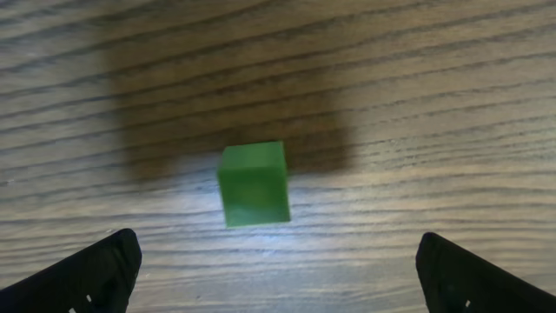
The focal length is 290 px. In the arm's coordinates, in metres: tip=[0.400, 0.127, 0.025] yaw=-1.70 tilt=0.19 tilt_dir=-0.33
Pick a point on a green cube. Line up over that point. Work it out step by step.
Green cube: pixel (253, 184)
Where the gripper would land: (276, 223)
Gap right in the picture ≈ -0.009 m
Gap up in the picture ≈ 0.017 m
Picture right, in the arm's axes = (cos(yaw), sin(yaw)) = (cos(-1.70), sin(-1.70)) = (-0.129, -0.992)
Picture up, in the arm's axes = (-sin(yaw), cos(yaw)) = (0.992, -0.129)
Move = gap right × picture right + gap up × picture up = -0.009 × (-0.129, -0.992) + 0.017 × (0.992, -0.129) = (0.018, 0.007) m
Goal = tip + move = (0.400, 0.127) + (0.018, 0.007) = (0.418, 0.134) m
Distance to move = √(0.018² + 0.007²) = 0.019 m
Lined up already (within 0.02 m)? 0.019 < 0.02, so yes
